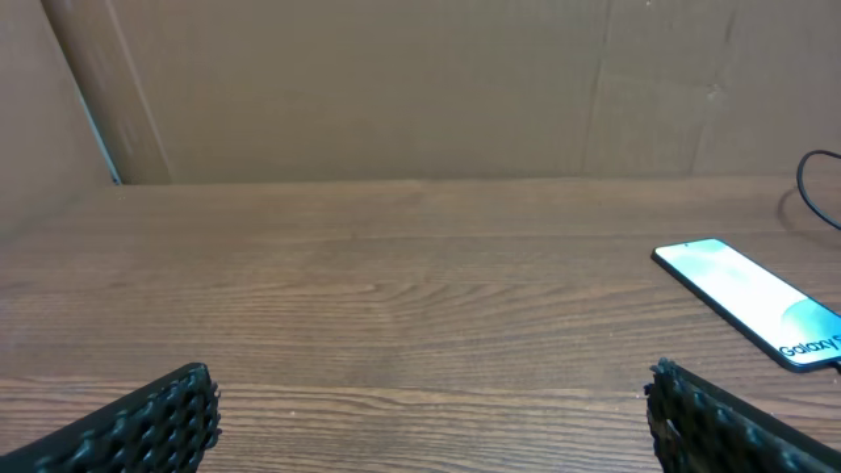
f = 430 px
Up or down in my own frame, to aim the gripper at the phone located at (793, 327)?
down

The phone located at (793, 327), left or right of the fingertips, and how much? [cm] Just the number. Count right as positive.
28.3

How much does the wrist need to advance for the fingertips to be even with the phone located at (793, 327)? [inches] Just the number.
7.4

